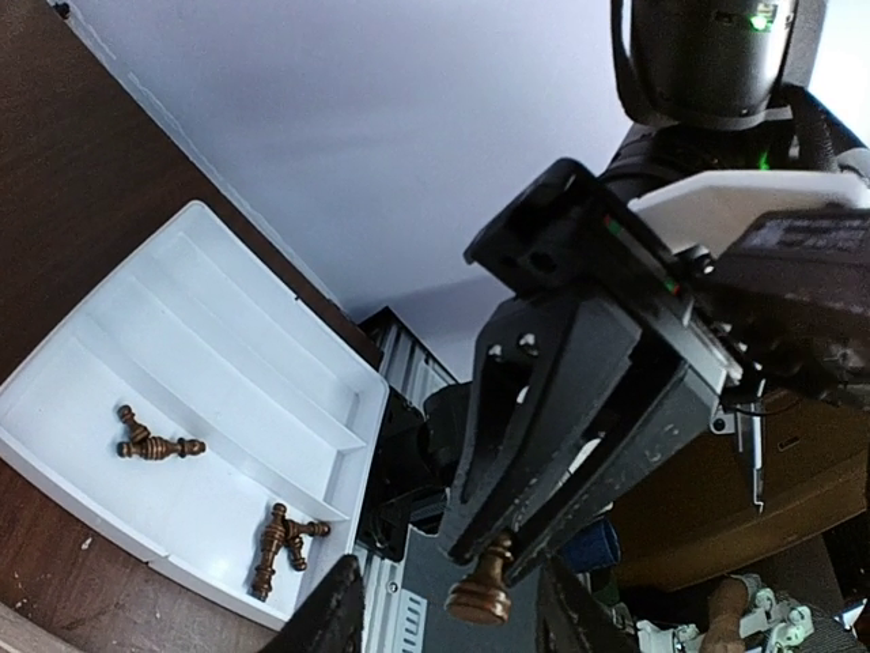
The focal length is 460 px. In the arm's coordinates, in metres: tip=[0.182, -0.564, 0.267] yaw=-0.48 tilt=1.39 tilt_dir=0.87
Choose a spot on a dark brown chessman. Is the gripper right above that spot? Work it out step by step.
Dark brown chessman: pixel (479, 599)
Spot straight below the gripper: (132, 623)
Gap right in the image ≈ 0.013 m
Gap up in the image ≈ -0.001 m
Image right, in the arm's axes = (cos(yaw), sin(yaw)) = (cos(-0.48), sin(-0.48)) = (0.887, -0.462)
Image up, in the arm's axes = (-sin(yaw), cos(yaw)) = (0.462, 0.887)
Move = gap right * image right + gap up * image up = 0.013 * (0.887, -0.462) + (-0.001) * (0.462, 0.887) = (0.011, -0.007) m
New position = tip + move = (0.182, -0.564) + (0.011, -0.007) = (0.193, -0.571) m
Distance to move = sqrt(0.011^2 + (-0.007)^2) = 0.013 m
Lined up (within 0.02 m)? 0.013 < 0.02, so yes
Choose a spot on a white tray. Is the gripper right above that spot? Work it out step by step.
White tray: pixel (192, 336)
Spot straight below the gripper: (132, 623)
Gap right in the image ≈ -0.045 m (as if seen from straight overhead; perspective puts the point's pixel right of the landing spot)
Gap up in the image ≈ 0.222 m
Image right, in the arm's axes = (cos(yaw), sin(yaw)) = (cos(-0.48), sin(-0.48)) = (0.887, -0.462)
Image up, in the arm's axes = (-sin(yaw), cos(yaw)) = (0.462, 0.887)
Move = gap right * image right + gap up * image up = -0.045 * (0.887, -0.462) + 0.222 * (0.462, 0.887) = (0.063, 0.218) m
New position = tip + move = (0.182, -0.564) + (0.063, 0.218) = (0.245, -0.346) m
Distance to move = sqrt(0.063^2 + 0.218^2) = 0.227 m
Lined up (within 0.02 m)? 0.227 >= 0.02, so no
